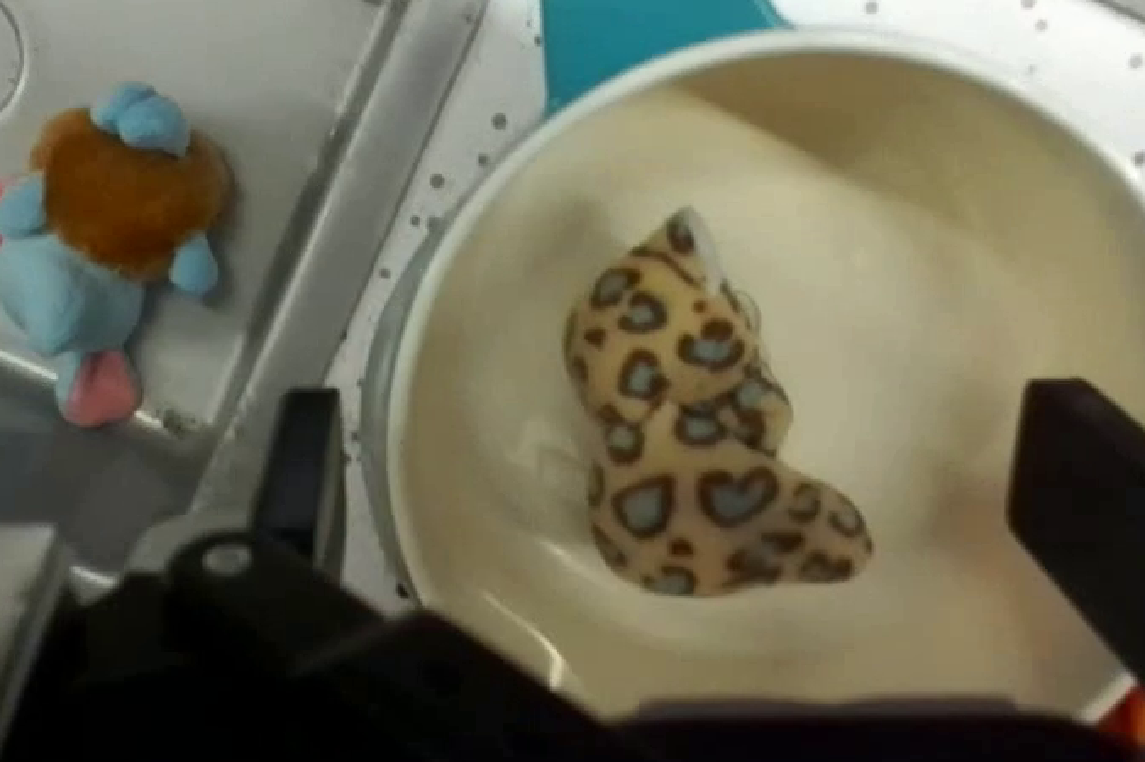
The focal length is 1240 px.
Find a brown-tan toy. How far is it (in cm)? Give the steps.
Position in the image: (713, 524)
Endpoints: (597, 279), (757, 585)
Span in the image = sqrt((757 - 597)^2 + (585 - 279)^2) = 345 px
Physical span ≈ 6.2 cm
Distance = focal length * physical span / span in the image = 1240 * 6.2 / 345 = 22.3 cm
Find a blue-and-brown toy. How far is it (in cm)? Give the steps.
Position in the image: (95, 222)
Endpoints: (7, 314), (228, 188)
Span in the image = sqrt((228 - 7)^2 + (314 - 188)^2) = 254 px
Physical span ≈ 6.2 cm
Distance = focal length * physical span / span in the image = 1240 * 6.2 / 254 = 30.3 cm
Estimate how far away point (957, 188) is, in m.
0.21
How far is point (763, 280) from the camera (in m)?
0.23
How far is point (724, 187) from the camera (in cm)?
22.4
